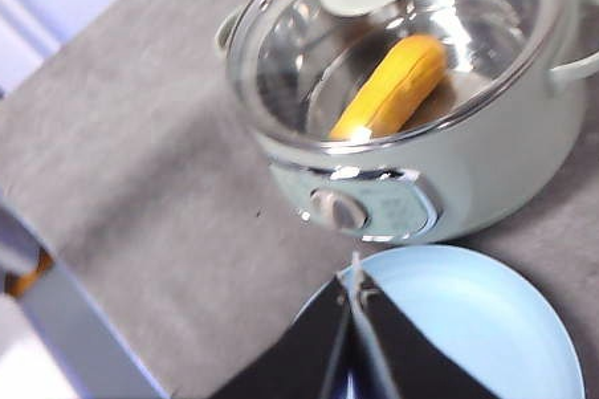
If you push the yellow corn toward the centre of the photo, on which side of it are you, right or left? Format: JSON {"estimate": "right"}
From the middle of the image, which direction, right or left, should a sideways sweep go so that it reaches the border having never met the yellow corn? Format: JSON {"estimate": "left"}
